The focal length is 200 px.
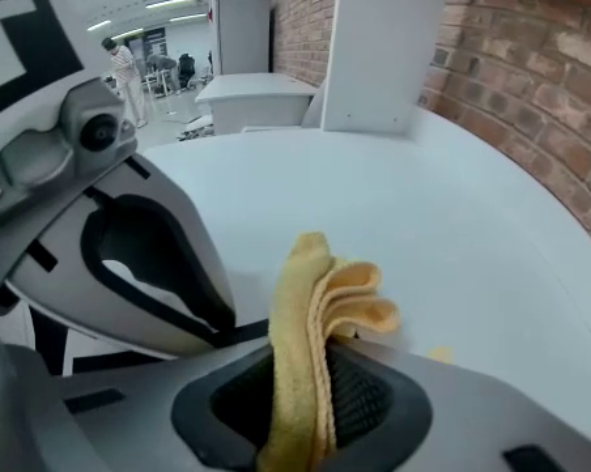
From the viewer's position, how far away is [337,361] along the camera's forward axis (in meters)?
0.083

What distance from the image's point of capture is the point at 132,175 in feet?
0.270

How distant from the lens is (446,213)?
0.223 m

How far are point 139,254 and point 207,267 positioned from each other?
0.146 ft

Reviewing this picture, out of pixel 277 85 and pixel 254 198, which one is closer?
pixel 254 198

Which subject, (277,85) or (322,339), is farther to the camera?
(277,85)

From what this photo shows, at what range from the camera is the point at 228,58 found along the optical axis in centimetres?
148.9

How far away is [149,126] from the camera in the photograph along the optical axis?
2585mm

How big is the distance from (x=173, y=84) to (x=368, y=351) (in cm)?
562.4

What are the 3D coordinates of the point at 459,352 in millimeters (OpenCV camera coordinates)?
(127, 92, 112)

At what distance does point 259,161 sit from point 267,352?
0.265 meters

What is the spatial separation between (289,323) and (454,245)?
0.208 metres

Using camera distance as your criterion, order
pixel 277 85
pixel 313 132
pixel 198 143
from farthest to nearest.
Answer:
pixel 277 85
pixel 313 132
pixel 198 143

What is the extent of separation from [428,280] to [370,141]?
0.318 metres

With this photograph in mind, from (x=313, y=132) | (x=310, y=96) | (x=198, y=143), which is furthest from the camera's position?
(x=310, y=96)

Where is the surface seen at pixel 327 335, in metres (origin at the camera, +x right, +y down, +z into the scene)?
(0.017, 0.053, 0.098)

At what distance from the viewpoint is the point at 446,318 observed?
0.432 feet

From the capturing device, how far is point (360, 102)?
0.355 metres

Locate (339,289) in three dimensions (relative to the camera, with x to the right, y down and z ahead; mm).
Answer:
(24, 29, 104)

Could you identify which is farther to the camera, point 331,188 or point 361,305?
point 331,188

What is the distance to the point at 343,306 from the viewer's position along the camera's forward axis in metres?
0.104

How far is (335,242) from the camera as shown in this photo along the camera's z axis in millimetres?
184

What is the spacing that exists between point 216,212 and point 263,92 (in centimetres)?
83.2
